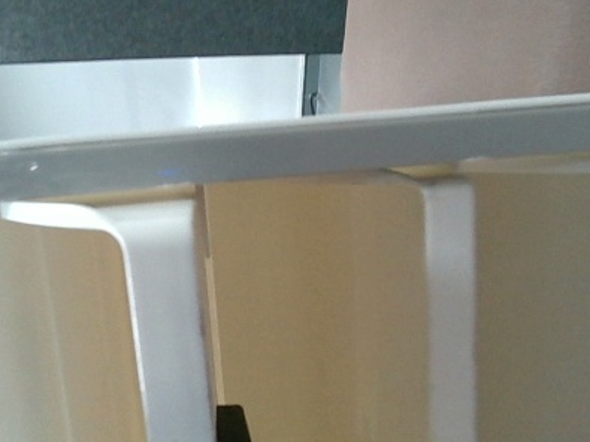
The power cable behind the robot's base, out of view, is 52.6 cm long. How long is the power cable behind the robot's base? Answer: 52.6 cm
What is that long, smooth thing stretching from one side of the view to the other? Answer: It looks like a pale grey or white bar or edge.
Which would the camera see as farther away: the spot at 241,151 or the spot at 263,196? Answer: the spot at 263,196
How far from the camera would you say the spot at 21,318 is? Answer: 18.5cm
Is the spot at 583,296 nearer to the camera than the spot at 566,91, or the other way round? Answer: the spot at 583,296
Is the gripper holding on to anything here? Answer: No, it doesn't appear to be holding anything.
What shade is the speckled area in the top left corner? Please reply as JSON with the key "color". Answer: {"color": "dark grey"}
